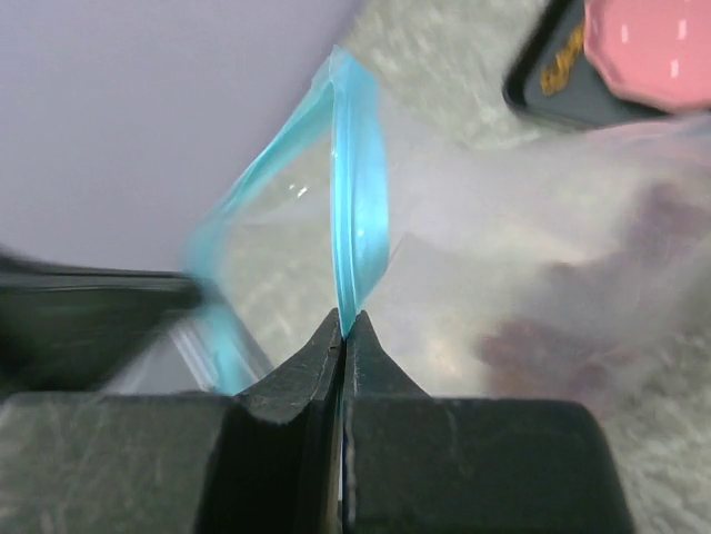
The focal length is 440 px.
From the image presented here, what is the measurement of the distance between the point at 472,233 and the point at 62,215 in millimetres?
501

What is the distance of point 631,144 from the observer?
0.37 metres

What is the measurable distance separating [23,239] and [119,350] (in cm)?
46.9

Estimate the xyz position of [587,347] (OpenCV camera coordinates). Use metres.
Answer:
(0.187, 0.070, 0.364)

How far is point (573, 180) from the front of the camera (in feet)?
1.30

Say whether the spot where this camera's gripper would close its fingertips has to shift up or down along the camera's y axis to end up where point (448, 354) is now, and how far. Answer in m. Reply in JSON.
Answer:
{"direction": "down", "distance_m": 0.070}

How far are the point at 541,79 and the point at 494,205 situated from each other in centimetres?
13.2

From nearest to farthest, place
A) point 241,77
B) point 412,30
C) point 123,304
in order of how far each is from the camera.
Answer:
point 123,304 → point 412,30 → point 241,77

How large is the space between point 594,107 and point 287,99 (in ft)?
1.39

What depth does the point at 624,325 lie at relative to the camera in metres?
0.35

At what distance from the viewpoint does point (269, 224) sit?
0.63 meters

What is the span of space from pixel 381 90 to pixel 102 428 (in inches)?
22.63

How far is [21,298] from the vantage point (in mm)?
171

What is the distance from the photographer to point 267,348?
58.2cm

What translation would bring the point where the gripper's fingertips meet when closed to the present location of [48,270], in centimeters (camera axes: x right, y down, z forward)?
(-13.1, -1.6, 3.7)

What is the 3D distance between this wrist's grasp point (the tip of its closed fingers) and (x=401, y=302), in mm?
332

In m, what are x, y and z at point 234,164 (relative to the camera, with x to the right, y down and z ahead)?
(-0.193, -0.150, 0.653)

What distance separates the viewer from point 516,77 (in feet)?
1.43

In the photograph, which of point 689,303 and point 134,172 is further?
point 134,172

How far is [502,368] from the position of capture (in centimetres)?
40.0

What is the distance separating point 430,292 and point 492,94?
0.726 ft

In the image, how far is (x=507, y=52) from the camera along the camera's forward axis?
46.4 centimetres

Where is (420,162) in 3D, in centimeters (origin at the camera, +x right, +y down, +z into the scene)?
(6.5, -11.6, 50.0)

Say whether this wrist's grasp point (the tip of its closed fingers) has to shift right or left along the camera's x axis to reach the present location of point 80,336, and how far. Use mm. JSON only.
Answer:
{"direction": "left", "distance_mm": 114}

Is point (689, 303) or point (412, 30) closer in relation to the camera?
point (689, 303)

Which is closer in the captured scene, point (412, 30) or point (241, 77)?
point (412, 30)

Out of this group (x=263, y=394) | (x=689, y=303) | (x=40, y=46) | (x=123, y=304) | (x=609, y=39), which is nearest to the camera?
(x=263, y=394)
